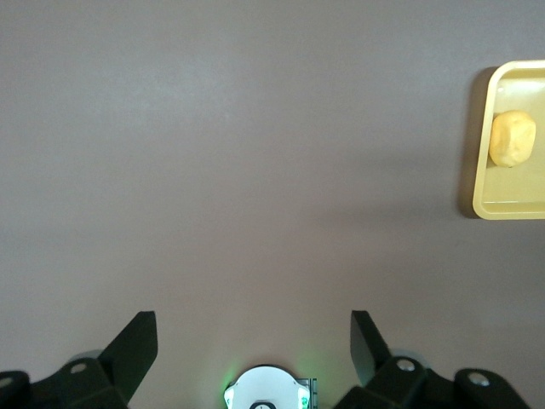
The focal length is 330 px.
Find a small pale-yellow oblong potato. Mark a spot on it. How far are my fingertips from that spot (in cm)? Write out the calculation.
Where the fingertips would meet: pixel (254, 333), depth ≈ 16.4 cm
Small pale-yellow oblong potato: pixel (513, 127), depth ≈ 53.5 cm
Ahead = object depth - fingertip depth = 53.5 - 16.4 = 37.1 cm
Right of the fingertips ≈ 40.1 cm
Down from the fingertips ≈ -19.4 cm
Distance = sqrt(ahead^2 + right^2 + down^2) = sqrt(37.1^2 + 40.1^2 + (-19.4)^2) = 58.0 cm
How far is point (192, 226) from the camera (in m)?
0.635
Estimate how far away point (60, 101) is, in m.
0.588
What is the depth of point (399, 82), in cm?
55.7
